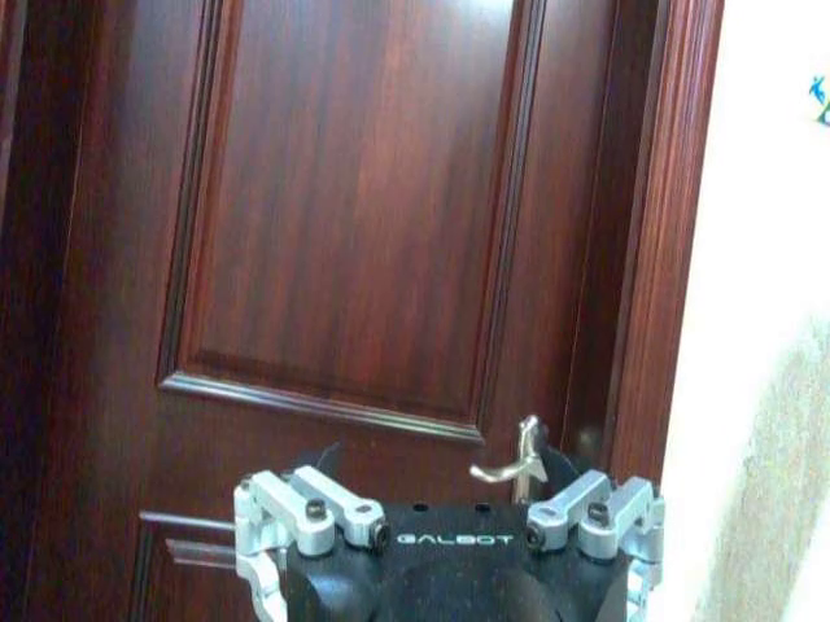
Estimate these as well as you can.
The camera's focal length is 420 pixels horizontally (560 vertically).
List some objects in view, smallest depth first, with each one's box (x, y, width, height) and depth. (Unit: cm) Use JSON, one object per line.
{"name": "brown wooden door", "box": [29, 0, 588, 621], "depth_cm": 55.5}
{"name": "silver door handle", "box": [469, 415, 78, 88], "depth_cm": 57.6}

